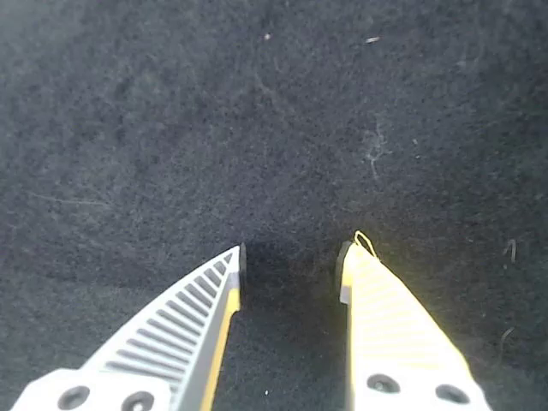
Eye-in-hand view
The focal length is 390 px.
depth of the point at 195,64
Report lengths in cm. Roughly 10.4 centimeters.
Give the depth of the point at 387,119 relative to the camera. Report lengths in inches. Roughly 4.1 inches.
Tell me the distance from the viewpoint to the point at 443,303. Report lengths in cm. Roughly 12.0 centimeters.
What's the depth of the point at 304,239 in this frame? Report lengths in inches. Roughly 4.6 inches.
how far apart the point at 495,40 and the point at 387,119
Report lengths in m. Roughly 0.032 meters.
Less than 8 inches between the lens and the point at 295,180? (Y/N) Y.
